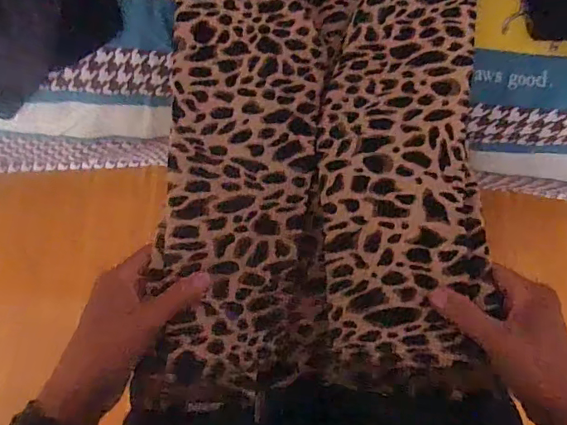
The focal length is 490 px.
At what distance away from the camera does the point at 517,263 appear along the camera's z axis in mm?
990

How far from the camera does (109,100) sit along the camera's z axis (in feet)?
1.886

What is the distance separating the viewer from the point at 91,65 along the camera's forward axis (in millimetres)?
546

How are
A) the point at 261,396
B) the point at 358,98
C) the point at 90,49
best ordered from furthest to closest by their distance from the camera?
the point at 90,49 > the point at 358,98 > the point at 261,396

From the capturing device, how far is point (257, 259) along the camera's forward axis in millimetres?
453

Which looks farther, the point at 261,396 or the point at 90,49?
the point at 90,49

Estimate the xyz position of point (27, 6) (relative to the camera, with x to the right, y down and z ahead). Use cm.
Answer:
(-27.0, -21.9, 51.1)

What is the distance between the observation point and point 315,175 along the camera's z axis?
475 millimetres

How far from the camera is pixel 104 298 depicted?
425mm

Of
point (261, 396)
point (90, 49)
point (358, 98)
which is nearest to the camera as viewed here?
point (261, 396)

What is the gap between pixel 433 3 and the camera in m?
0.469

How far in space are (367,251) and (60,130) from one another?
16.58 inches

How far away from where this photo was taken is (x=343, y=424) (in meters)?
0.422

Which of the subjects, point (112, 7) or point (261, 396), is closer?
point (261, 396)

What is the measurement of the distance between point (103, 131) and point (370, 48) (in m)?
0.348

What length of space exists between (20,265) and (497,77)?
110.0cm

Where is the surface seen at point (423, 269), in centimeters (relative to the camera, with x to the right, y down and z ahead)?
(12.0, 4.7, 42.5)

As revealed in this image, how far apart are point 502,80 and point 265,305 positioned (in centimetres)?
34.4

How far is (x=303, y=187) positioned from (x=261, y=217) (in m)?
0.049

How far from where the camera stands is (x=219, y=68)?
0.479 m

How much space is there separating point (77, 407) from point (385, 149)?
327mm

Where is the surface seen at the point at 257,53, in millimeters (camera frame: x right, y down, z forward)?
(-26, -160, 481)
